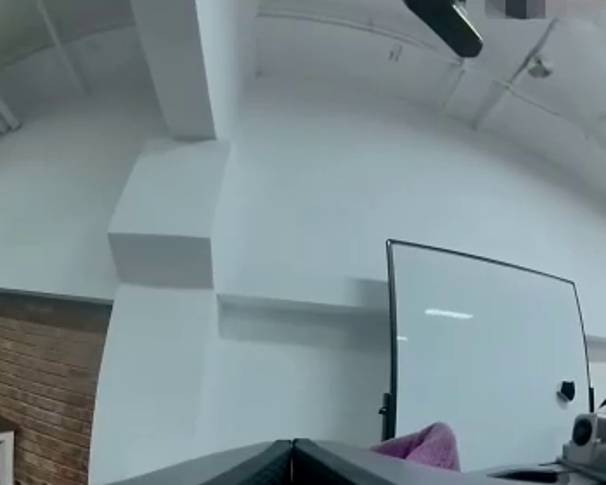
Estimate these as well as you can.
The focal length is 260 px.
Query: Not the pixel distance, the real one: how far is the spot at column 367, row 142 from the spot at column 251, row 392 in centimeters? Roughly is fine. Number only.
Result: 147
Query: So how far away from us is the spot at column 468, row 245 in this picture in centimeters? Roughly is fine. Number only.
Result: 127
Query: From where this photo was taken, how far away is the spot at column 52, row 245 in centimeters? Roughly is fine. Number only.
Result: 103
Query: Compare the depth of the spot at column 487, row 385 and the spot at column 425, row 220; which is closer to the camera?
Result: spot at column 487, row 385
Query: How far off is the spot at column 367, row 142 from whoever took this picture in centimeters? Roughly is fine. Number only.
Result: 155
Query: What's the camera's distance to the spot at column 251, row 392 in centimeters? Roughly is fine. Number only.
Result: 92
